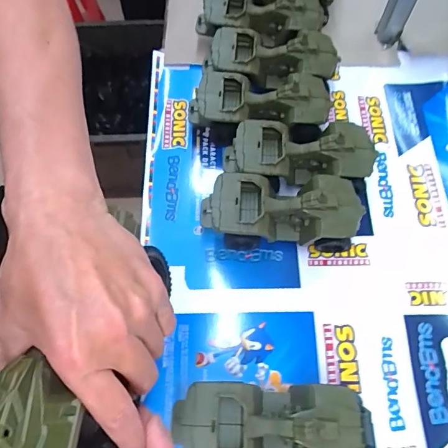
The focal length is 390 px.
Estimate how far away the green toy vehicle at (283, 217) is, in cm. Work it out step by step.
Edges: (200, 206), (364, 214)
Real size ≈ 20.4 cm
Size in pixels = sqrt((364 - 200)^2 + (214 - 206)^2) = 164 px
Distance from the camera = focal length * real size / size in pixels = 390 * 20.4 / 164 = 48.5 cm
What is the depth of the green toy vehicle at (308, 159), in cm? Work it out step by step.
Edges: (224, 151), (377, 155)
Real size ≈ 19.9 cm
Size in pixels = sqrt((377 - 224)^2 + (155 - 151)^2) = 153 px
Distance from the camera = focal length * real size / size in pixels = 390 * 19.9 / 153 = 50.7 cm
